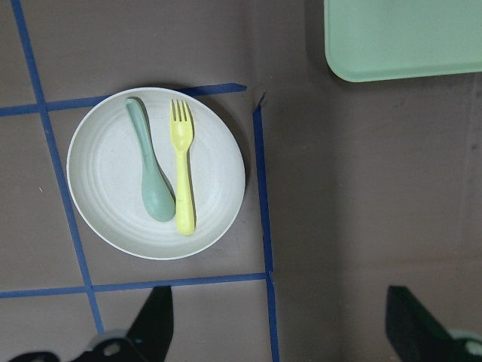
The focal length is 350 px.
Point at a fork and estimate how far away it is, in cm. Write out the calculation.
Location: (181, 117)
Endpoints: (181, 100), (183, 233)
Size in pixels = sqrt((183 - 181)**2 + (233 - 100)**2) = 133 px
Actual size ~ 15.9 cm
Distance from the camera = focal length * actual size / size in pixels = 350 * 15.9 / 133 = 41.8 cm
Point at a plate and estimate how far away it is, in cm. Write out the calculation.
Location: (104, 162)
Endpoints: (67, 173), (244, 173)
Size in pixels = 244 - 67 = 177 px
Actual size ~ 20.0 cm
Distance from the camera = focal length * actual size / size in pixels = 350 * 20.0 / 177 = 39.5 cm
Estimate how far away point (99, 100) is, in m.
0.399
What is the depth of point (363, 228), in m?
0.439
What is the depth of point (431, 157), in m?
0.411
